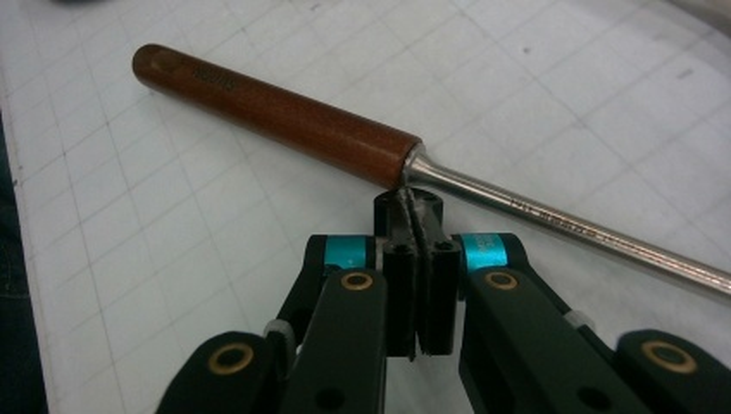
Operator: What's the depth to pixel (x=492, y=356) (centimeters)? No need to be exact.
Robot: 6
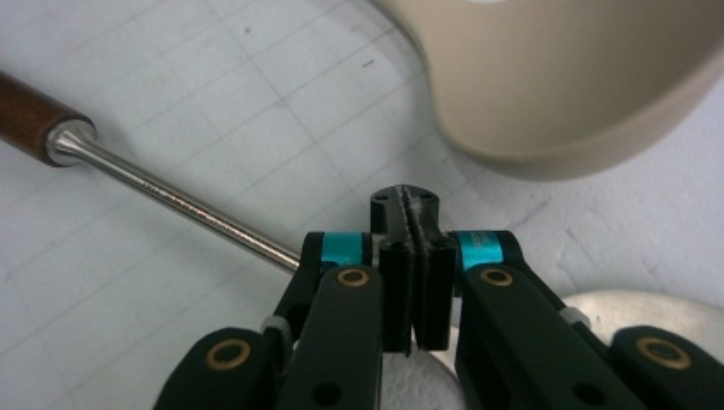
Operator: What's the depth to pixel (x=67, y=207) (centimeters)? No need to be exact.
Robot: 11
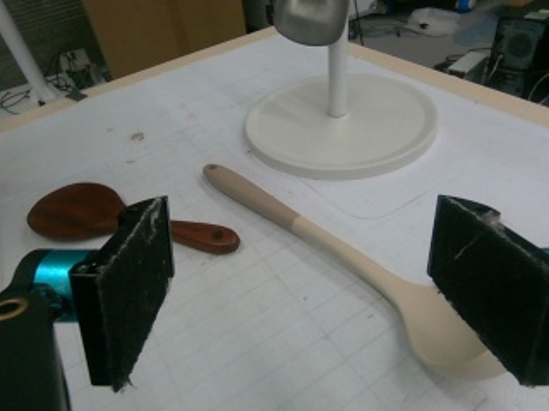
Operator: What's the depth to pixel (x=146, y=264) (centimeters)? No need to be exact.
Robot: 8
